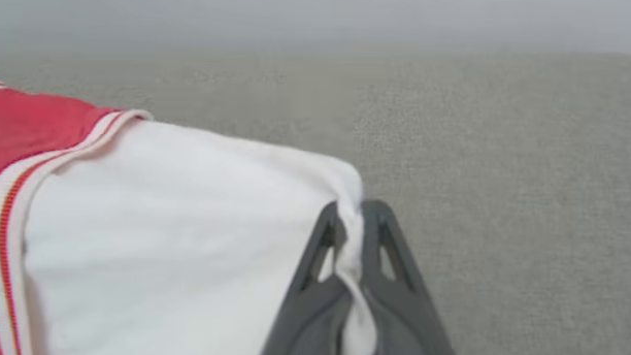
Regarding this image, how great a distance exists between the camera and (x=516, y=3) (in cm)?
50.5

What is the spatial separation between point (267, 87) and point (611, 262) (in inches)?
10.03

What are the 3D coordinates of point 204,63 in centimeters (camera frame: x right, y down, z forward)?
(-8.8, -9.2, 41.1)

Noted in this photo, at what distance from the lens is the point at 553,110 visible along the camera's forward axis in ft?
1.095

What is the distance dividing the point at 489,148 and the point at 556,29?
0.289 m

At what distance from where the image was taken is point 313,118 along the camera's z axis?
348mm

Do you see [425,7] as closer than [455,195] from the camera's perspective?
No

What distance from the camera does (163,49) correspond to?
604 millimetres

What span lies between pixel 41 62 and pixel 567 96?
16.54 inches

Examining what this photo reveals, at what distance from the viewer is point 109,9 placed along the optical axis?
572 mm

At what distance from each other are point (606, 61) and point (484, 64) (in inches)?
3.83

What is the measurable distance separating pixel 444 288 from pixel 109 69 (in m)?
0.317

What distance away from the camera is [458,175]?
301mm

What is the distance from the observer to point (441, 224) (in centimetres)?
28.1

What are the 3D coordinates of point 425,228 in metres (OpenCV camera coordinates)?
(0.062, 0.029, 0.280)

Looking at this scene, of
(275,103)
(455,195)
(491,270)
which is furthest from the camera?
(275,103)

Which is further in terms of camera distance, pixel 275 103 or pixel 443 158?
pixel 275 103

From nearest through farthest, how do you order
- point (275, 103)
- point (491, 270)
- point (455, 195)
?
1. point (491, 270)
2. point (455, 195)
3. point (275, 103)

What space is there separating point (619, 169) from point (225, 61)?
0.297 meters

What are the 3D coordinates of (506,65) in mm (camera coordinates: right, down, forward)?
(146, -86, 376)

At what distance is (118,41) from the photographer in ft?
1.987

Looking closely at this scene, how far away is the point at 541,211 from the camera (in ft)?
0.922
